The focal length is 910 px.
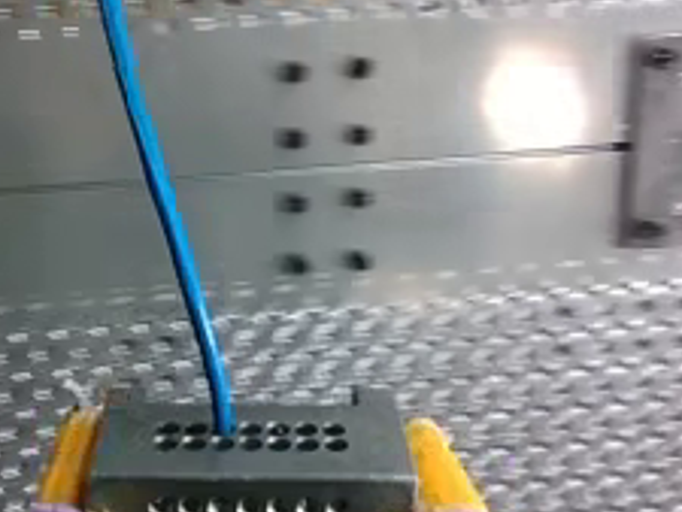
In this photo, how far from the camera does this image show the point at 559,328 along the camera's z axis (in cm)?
47.1

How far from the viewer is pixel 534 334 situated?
1.541 ft

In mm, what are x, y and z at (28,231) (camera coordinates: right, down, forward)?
(-148, -12, 422)

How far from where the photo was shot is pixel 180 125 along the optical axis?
1.389 feet

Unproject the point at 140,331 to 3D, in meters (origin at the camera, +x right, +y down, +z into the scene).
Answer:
(-0.098, 0.037, 0.439)

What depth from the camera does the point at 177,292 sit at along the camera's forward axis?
1.440ft

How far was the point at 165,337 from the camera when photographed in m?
0.441

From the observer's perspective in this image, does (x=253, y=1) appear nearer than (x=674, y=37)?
Yes

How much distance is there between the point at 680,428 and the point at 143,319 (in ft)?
0.925

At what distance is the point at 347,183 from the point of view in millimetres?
440

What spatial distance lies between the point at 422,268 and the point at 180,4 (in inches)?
6.65

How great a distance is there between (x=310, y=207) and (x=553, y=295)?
12.9 cm

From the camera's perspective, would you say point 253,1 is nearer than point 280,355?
Yes

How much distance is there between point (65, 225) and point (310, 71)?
0.446ft

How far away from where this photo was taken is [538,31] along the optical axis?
441 mm

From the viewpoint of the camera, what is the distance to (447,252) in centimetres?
45.4

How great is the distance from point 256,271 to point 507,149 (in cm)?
13.3

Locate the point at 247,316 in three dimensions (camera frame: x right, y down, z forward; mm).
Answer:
(-46, 30, 446)

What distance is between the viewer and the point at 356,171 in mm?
440

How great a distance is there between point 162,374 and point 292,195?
0.359 feet

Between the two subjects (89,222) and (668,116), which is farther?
(668,116)
